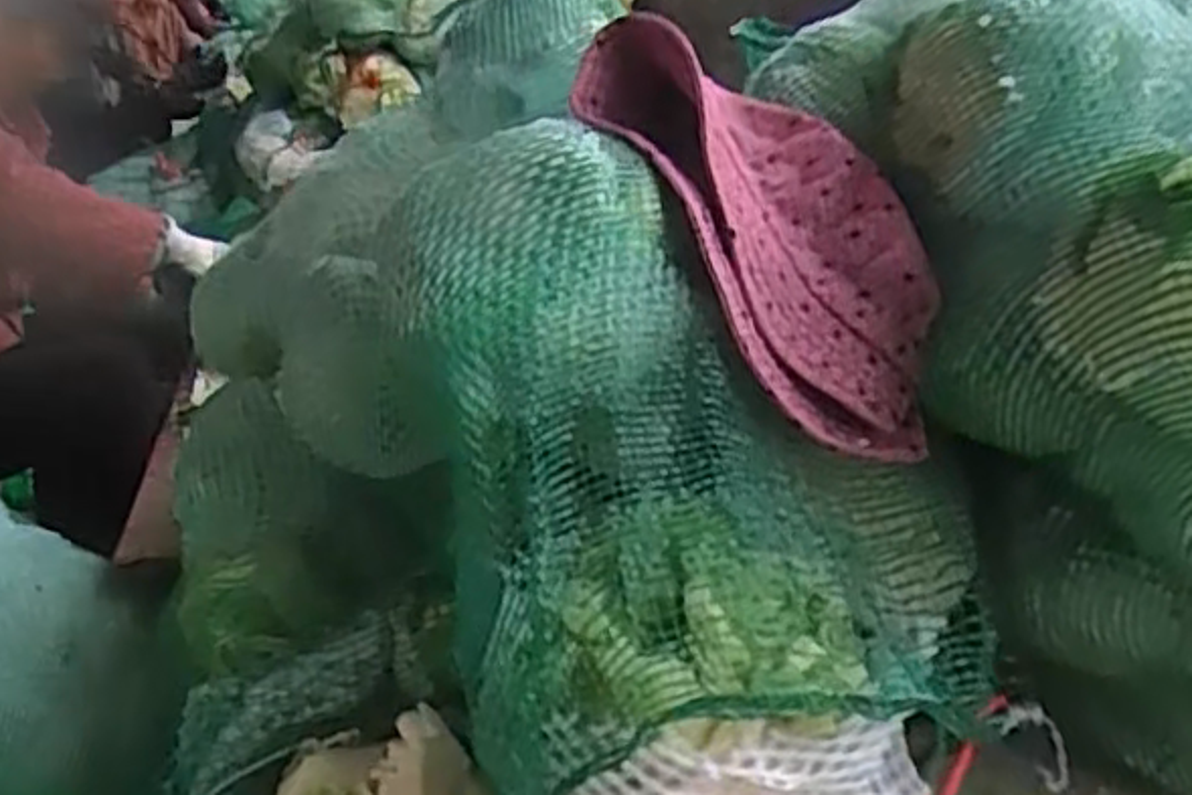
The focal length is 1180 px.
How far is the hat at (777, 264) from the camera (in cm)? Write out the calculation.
Endpoints: (622, 16), (924, 459)
Real size: about 32.2 cm
Size in the image = sqrt((924 - 622)^2 + (459 - 16)^2) = 536 px
Depth = focal length * real size / size in the image = 1180 * 32.2 / 536 = 70.9 cm
